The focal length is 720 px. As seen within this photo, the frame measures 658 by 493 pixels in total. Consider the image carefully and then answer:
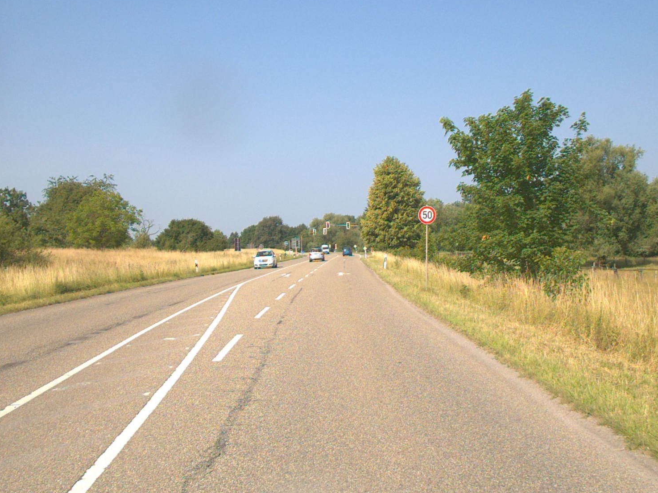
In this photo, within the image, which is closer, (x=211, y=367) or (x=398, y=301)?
(x=211, y=367)

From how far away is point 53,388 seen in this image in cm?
796

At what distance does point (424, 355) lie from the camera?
34.8ft

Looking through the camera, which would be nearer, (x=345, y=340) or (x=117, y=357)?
(x=117, y=357)

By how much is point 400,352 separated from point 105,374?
4297 mm

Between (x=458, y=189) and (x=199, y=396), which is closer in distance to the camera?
(x=199, y=396)

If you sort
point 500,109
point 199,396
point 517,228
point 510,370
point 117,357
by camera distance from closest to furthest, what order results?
point 199,396 < point 510,370 < point 117,357 < point 517,228 < point 500,109

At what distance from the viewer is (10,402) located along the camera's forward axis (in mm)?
7197

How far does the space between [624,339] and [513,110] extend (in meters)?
13.2

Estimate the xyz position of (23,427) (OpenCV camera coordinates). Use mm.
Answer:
(-2620, 1482, 6169)

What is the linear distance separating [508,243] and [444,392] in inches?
579

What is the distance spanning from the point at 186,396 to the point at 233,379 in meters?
0.99

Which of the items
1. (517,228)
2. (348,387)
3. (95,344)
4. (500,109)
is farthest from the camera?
(500,109)

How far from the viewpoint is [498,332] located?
12.1m

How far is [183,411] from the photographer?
22.4ft

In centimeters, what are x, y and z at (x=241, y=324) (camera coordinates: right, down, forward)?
(-178, 152, 1462)

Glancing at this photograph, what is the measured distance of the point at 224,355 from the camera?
10371mm

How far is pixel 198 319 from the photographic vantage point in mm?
15604

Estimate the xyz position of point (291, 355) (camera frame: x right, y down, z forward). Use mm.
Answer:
(-534, 1499, 10337)

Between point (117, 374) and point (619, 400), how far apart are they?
576 cm

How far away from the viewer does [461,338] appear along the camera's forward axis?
41.5 feet

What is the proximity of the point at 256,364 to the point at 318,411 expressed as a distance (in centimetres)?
287

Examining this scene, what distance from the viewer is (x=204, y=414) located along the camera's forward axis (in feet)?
21.8
